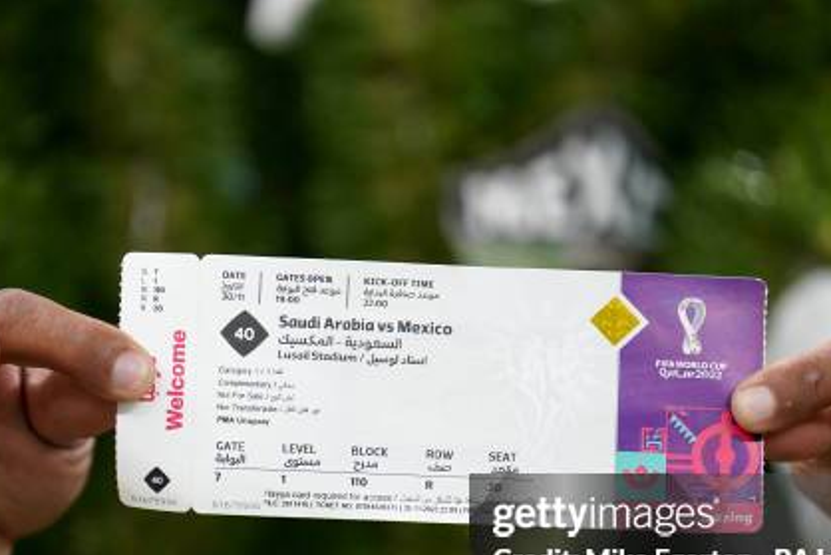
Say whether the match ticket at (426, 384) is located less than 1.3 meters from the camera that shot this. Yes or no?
yes
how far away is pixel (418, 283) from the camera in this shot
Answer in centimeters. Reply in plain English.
Pixel (418, 283) is at a depth of 59.8 centimeters.
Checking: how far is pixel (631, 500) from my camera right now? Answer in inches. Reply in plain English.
In camera coordinates, pixel (631, 500) has a depth of 23.9 inches.
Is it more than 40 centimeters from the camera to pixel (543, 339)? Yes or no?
yes
